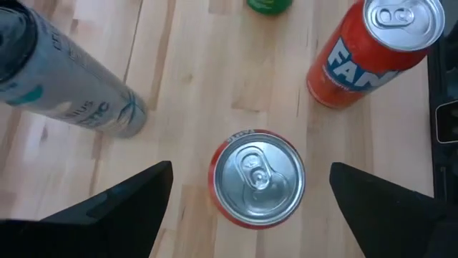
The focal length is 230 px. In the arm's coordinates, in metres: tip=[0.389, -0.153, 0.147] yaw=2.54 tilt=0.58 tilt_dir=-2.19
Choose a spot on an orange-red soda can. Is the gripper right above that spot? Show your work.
Orange-red soda can: at (255, 178)
Going straight down, the gripper lands at: (247, 174)
Gap right in the picture ≈ 0.005 m
Gap up in the picture ≈ -0.002 m
Picture right, in the arm's axes = (cos(yaw), sin(yaw)) = (cos(2.54), sin(2.54)) = (-0.824, 0.566)
Picture up, in the arm's axes = (-sin(yaw), cos(yaw)) = (-0.566, -0.824)
Move = gap right · picture right + gap up · picture up = 0.005 · (-0.824, 0.566) + (-0.002) · (-0.566, -0.824) = (-0.003, 0.004) m
New position = tip + move = (0.389, -0.153) + (-0.003, 0.004) = (0.386, -0.149) m
Distance to move = √((-0.003)² + 0.004²) = 0.005 m
Lined up (within 0.02 m)? 0.005 < 0.02, so yes
